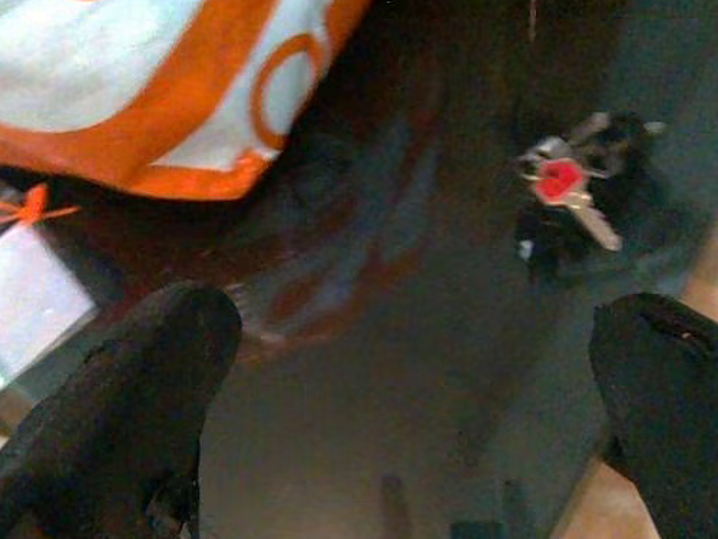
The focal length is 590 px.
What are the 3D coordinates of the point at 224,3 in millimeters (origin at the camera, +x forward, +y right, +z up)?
(232, -54, 106)

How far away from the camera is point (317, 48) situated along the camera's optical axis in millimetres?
291

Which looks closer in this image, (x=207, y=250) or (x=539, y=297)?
(x=539, y=297)

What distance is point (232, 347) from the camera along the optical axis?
101 millimetres

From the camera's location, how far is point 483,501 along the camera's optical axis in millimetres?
241

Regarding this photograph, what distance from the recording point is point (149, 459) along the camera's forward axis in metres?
0.071

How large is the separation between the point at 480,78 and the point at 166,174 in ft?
0.572

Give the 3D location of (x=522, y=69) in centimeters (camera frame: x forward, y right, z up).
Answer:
(31.7, 8.9, 10.9)

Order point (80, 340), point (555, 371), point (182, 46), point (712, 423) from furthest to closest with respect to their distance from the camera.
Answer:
point (80, 340), point (555, 371), point (182, 46), point (712, 423)

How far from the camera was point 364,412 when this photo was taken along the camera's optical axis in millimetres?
262

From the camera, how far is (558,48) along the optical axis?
0.319 metres

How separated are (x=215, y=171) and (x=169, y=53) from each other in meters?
0.069

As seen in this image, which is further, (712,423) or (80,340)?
(80,340)

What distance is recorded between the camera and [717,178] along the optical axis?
0.278m

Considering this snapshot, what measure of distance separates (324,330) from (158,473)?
20.7 centimetres

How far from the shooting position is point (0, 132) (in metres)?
0.235

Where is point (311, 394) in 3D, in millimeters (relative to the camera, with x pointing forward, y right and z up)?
(269, -22, -58)

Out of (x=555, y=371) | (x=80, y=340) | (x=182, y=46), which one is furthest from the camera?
(x=80, y=340)

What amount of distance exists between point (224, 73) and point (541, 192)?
0.512ft

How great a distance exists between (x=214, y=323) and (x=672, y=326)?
0.069m

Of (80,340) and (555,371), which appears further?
(80,340)

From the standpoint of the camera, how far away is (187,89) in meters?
0.242

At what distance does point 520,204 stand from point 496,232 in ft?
0.064
